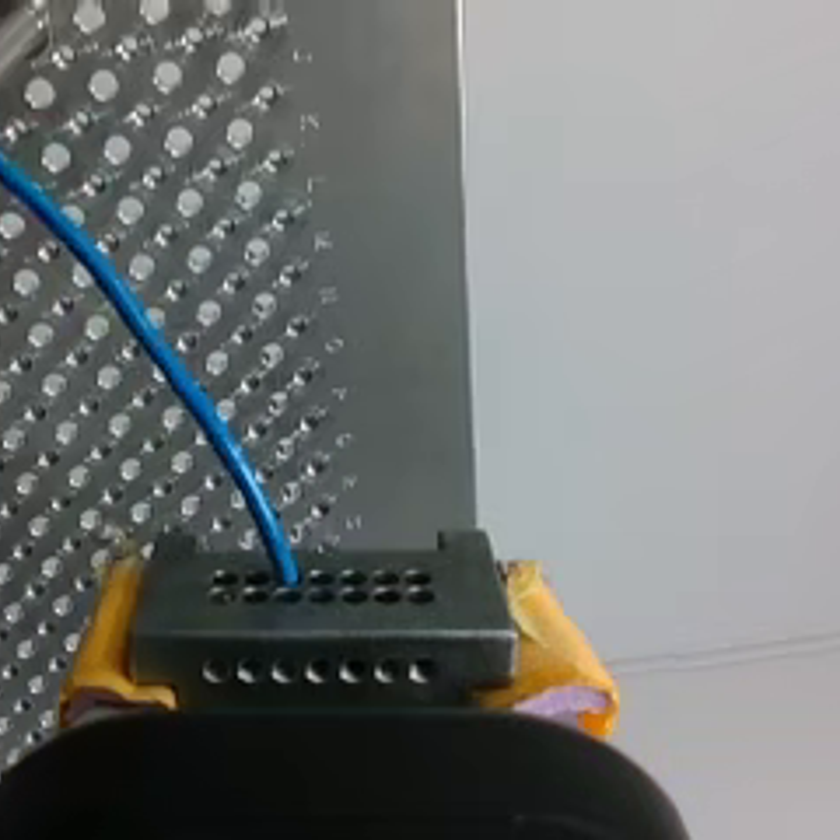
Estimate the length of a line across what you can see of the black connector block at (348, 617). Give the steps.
Physical span: about 4.0 cm
Edges: (134, 617), (509, 617)
Span in pixels = 509 - 134 = 375 px
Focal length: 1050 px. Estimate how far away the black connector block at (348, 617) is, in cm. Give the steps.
Depth = focal length * physical span / span in pixels = 1050 * 4.0 / 375 = 11.2 cm
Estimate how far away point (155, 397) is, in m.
0.390
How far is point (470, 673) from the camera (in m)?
0.112
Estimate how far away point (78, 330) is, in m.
0.375
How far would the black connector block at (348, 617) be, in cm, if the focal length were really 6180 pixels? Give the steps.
Depth = focal length * physical span / span in pixels = 6180 * 4.0 / 375 = 65.9 cm
